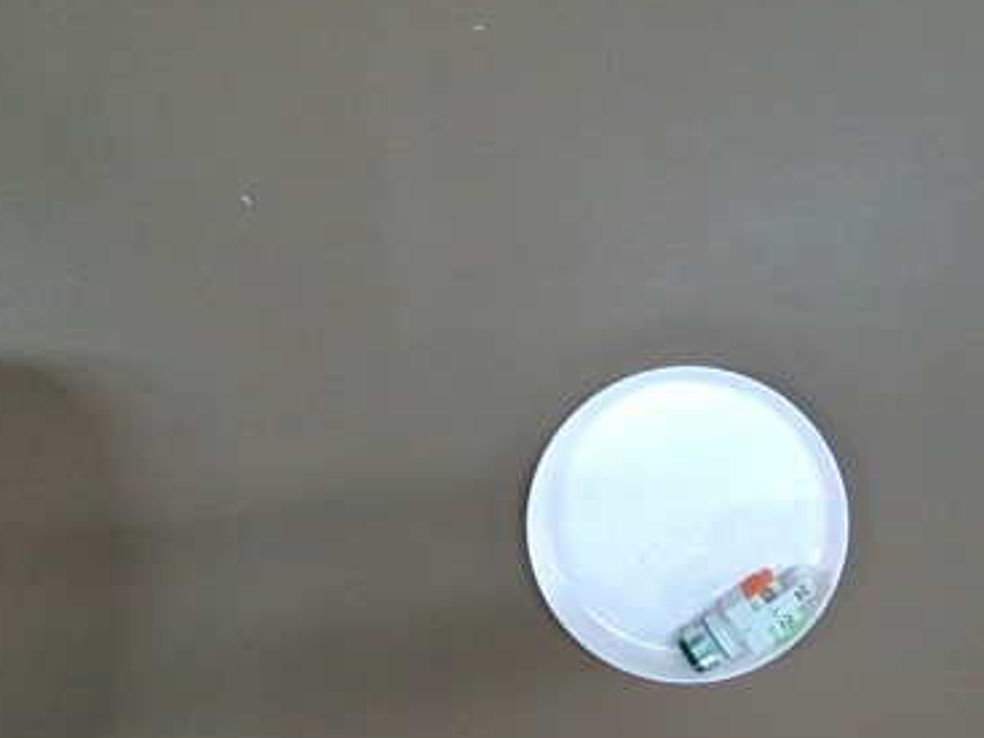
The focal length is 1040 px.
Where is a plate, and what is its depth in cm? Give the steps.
Pixel: (683, 482)
Endpoints: (528, 525), (846, 525)
Size in pixels = 846 − 528 = 318 px
Real size ≈ 18.4 cm
Depth = focal length × real size / size in pixels = 1040 × 18.4 / 318 = 60.2 cm
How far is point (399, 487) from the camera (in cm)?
61.7
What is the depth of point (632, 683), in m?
0.623
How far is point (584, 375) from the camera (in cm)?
60.7
